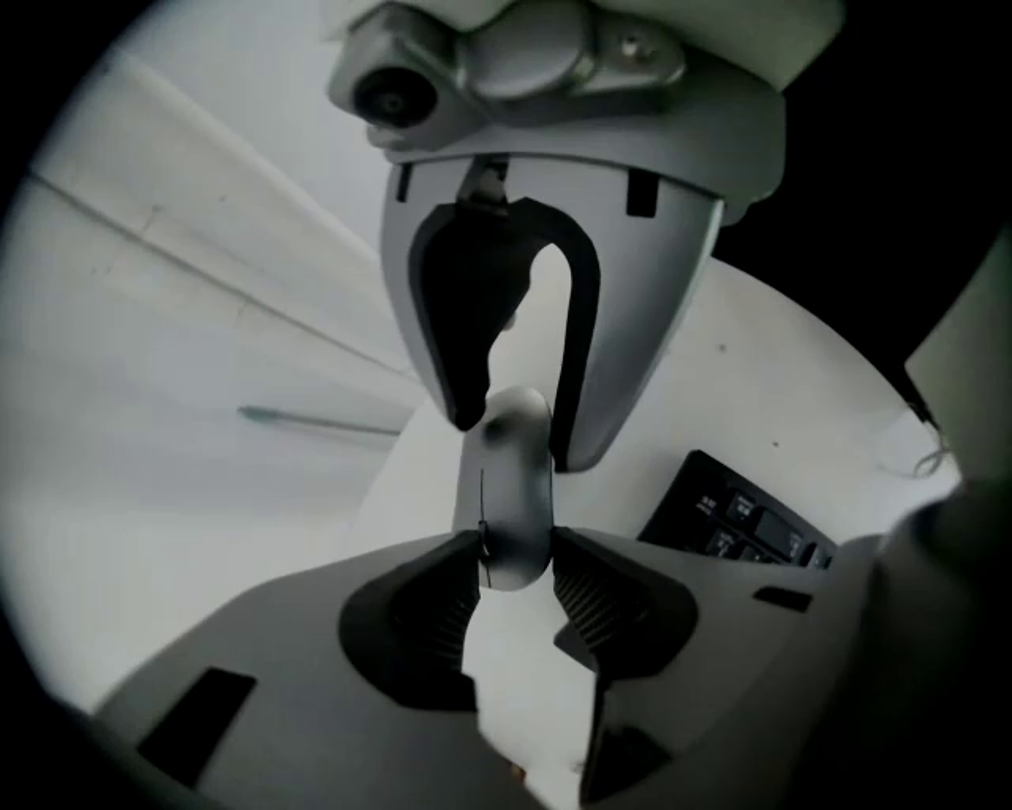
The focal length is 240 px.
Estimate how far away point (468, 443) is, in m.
0.121
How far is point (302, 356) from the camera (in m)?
0.352
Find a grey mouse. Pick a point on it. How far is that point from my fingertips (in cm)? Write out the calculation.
Where the fingertips would meet: at (524, 516), depth ≈ 11.0 cm
Grey mouse: at (511, 473), depth ≈ 10.7 cm
Forward = object depth - fingertip depth = 10.7 - 11.0 = -0.3 cm
Right of the fingertips ≈ -0.7 cm
Down from the fingertips ≈ -2.3 cm
Straight-line distance = √(forward² + right² + down²) = √((-0.3)² + (-0.7)² + (-2.3)²) = 2.4 cm
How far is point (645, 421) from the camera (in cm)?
12.7
